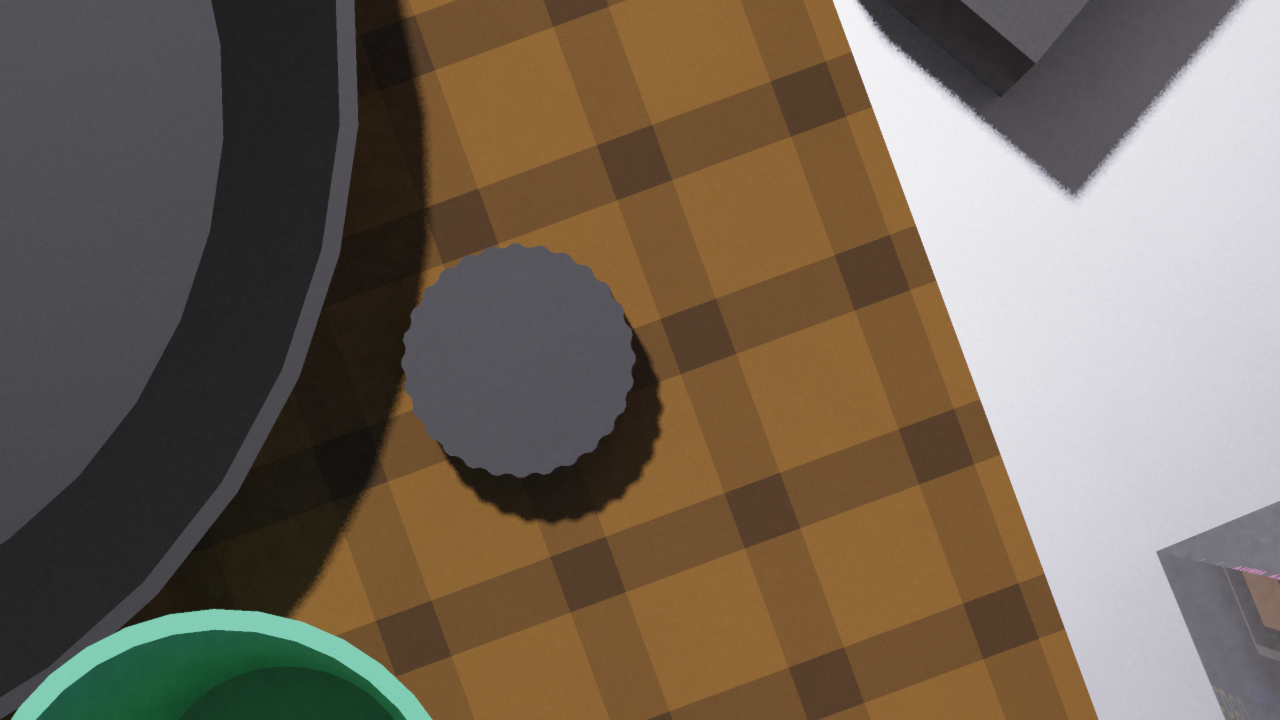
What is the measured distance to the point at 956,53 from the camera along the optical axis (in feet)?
1.899

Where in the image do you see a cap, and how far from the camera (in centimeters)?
[518, 360], 56.1 centimeters

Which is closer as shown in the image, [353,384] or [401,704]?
[401,704]

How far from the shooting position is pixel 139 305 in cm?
58.0

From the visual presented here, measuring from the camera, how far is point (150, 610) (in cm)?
58.3

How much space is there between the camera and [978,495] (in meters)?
0.583

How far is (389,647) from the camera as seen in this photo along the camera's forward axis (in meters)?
0.583

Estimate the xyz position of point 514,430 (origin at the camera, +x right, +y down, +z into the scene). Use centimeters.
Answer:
(-2.1, 1.2, 56.1)

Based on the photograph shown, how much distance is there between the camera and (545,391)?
56.1cm

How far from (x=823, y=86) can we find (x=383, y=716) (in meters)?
0.133

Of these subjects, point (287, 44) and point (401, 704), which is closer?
point (401, 704)

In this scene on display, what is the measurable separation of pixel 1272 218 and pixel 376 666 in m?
0.189

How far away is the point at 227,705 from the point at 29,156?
10.1 cm

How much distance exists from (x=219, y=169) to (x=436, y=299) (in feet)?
0.160

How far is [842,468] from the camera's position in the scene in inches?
22.95

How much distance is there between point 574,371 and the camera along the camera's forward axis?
22.07 inches

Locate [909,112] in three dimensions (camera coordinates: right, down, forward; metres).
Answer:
(0.047, -0.043, 0.585)

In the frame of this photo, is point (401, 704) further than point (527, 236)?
No
